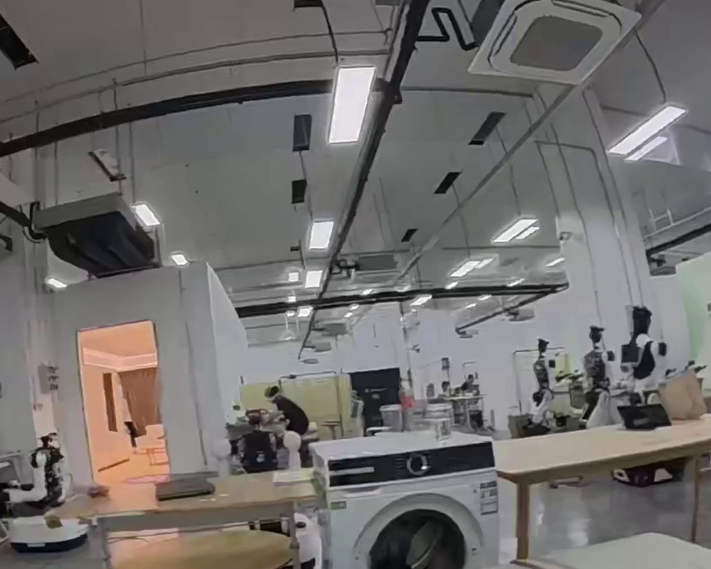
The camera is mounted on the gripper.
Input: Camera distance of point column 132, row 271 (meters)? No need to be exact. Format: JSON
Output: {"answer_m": 6.3}
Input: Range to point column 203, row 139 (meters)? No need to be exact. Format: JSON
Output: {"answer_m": 7.2}
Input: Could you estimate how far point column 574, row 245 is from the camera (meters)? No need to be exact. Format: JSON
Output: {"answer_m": 6.9}
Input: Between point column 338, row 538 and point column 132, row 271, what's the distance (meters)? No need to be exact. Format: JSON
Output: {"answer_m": 5.9}
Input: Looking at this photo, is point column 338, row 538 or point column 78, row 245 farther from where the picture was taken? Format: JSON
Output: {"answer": "point column 78, row 245"}
